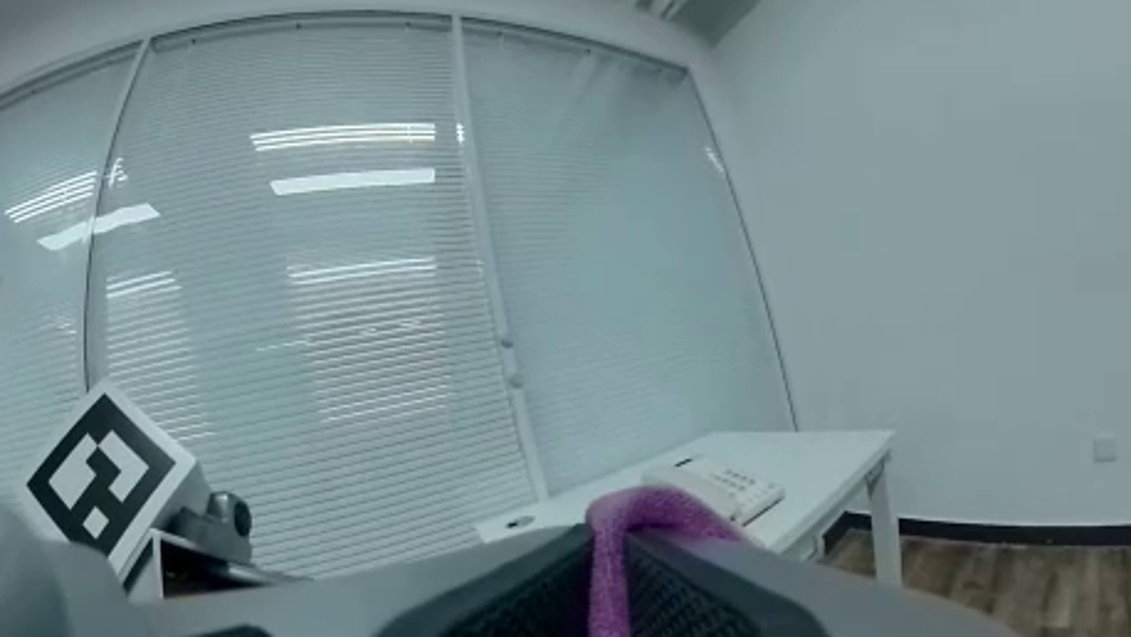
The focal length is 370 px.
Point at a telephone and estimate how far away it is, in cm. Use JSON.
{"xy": [737, 495], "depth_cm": 56.1}
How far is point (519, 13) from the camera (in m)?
1.13
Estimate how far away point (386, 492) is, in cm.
75.4
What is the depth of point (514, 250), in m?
1.03
